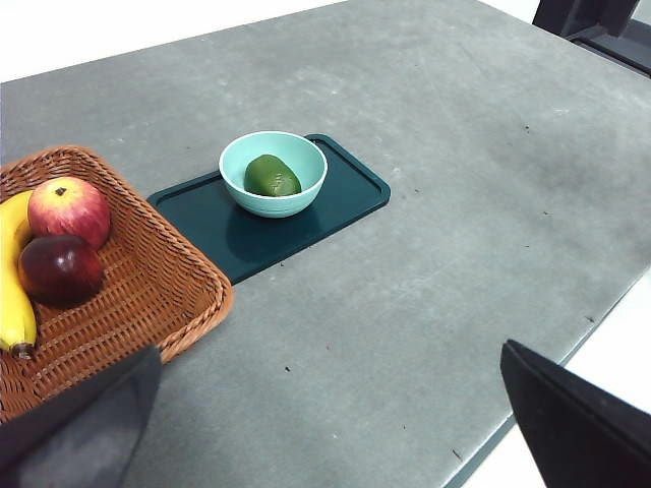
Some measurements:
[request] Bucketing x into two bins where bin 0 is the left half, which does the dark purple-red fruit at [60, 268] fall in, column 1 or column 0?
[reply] column 0
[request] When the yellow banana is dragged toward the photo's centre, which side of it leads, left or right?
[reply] right
